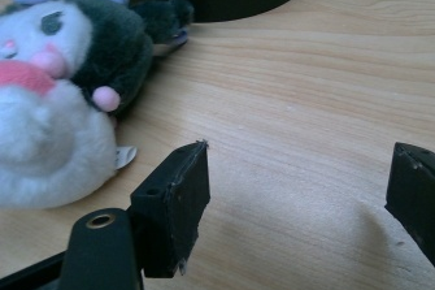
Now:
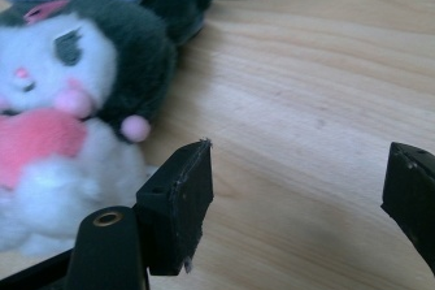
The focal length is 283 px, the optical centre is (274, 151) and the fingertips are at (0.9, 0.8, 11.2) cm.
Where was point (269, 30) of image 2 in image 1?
[244, 41]
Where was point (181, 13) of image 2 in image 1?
[159, 15]
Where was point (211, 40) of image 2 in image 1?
[191, 51]
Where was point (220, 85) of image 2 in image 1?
[196, 82]
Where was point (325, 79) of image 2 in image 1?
[294, 74]
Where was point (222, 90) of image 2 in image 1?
[198, 86]
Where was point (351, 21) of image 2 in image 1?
[317, 31]
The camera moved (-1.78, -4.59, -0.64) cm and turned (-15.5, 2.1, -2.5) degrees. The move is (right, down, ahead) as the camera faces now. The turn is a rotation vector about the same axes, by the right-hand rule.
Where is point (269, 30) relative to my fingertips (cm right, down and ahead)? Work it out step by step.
In image 1: (244, 41)
Lens distortion: small
With the camera's turn undone = (244, 41) rotated by (15.5, -2.1, 2.5) degrees = (235, -63)
Shift in y = -63 - 30 = -93 px
Pixels from centre = -63 - 151 = -214 px
Depth = (focal length · move down - pixels from centre · move ahead) / shift = (283 · (-4.59) - (-214) · (-0.64)) / (-93) = (-1298.97 - 136.96) / (-93) = -1435.93 / (-93) = 15.4 cm
Right of the camera = (x - centre x) · depth / focal length = (269 - 274) · 15.4 / 283 = -0.3 cm
Down from the camera = (y - centre y) · depth / focal length = (30 - 151) · 15.4 / 283 = -6.6 cm
From the fingertips = (right, down, depth) - fingertips = (-0.3, -6.6, 15.4) - (0.9, 0.8, 11.2) = (-1.2, -7.4, 4.2) cm
Between the fingers? no
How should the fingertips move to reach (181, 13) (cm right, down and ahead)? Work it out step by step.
In image 1: (159, 15)
Lens distortion: small
With the camera's turn undone = (159, 15) rotated by (15.5, -2.1, 2.5) degrees = (131, -107)
Shift in y = -107 - 13 = -120 px
Pixels from centre = -107 - 151 = -258 px
Depth = (focal length · move down - pixels from centre · move ahead) / shift = (283 · (-4.59) - (-258) · (-0.64)) / (-120) = (-1298.97 - 165.12) / (-120) = -1464.09 / (-120) = 12.2 cm
Right of the camera = (x - centre x) · depth / focal length = (181 - 274) · 12.2 / 283 = -4.0 cm
Down from the camera = (y - centre y) · depth / focal length = (13 - 151) · 12.2 / 283 = -5.9 cm
From the fingertips = (right, down, depth) - fingertips = (-4.0, -5.9, 12.2) - (0.9, 0.8, 11.2) = (-4.9, -6.7, 1.0) cm
Between the fingers? no
